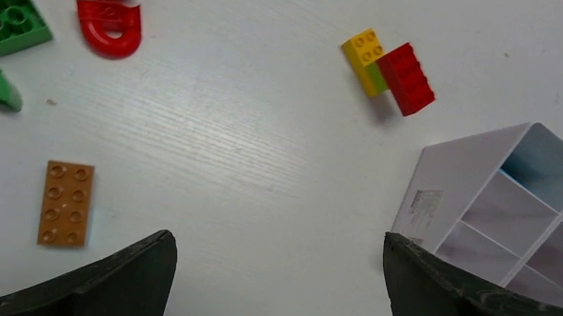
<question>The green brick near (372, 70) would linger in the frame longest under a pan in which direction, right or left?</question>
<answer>Right.</answer>
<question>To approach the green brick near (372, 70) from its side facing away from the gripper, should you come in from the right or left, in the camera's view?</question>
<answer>Right.</answer>
